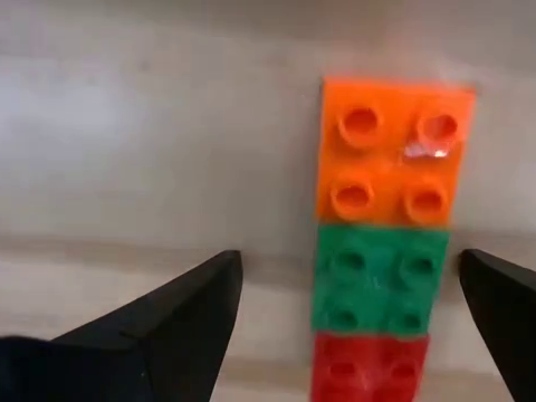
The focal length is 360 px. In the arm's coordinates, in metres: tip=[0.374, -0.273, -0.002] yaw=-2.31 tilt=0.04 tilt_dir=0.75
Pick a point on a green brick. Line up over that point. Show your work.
Green brick: at (380, 264)
Where the gripper would land: (356, 262)
Gap right in the picture ≈ 0.004 m
Gap up in the picture ≈ 0.012 m
Picture right, in the arm's axes = (cos(yaw), sin(yaw)) = (cos(-2.31), sin(-2.31)) = (-0.674, -0.739)
Picture up, in the arm's axes = (-sin(yaw), cos(yaw)) = (0.739, -0.674)
Move = gap right × picture right + gap up × picture up = 0.004 × (-0.674, -0.739) + 0.012 × (0.739, -0.674) = (0.006, -0.011) m
New position = tip + move = (0.374, -0.273) + (0.006, -0.011) = (0.380, -0.284) m
Distance to move = √(0.006² + (-0.011)²) = 0.013 m
Lined up before moving (within 0.02 m)? 0.013 < 0.02, so yes
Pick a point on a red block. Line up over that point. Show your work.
Red block: at (367, 366)
Where the gripper would land: (356, 262)
Gap right in the picture ≈ 0.004 m
Gap up in the picture ≈ -0.022 m
Picture right, in the arm's axes = (cos(yaw), sin(yaw)) = (cos(-2.31), sin(-2.31)) = (-0.674, -0.739)
Picture up, in the arm's axes = (-sin(yaw), cos(yaw)) = (0.739, -0.674)
Move = gap right × picture right + gap up × picture up = 0.004 × (-0.674, -0.739) + (-0.022) × (0.739, -0.674) = (-0.019, 0.012) m
New position = tip + move = (0.374, -0.273) + (-0.019, 0.012) = (0.355, -0.261) m
Distance to move = √((-0.019)² + 0.012²) = 0.022 m
Lined up before moving (within 0.02 m)? 0.022 ≥ 0.02, so no
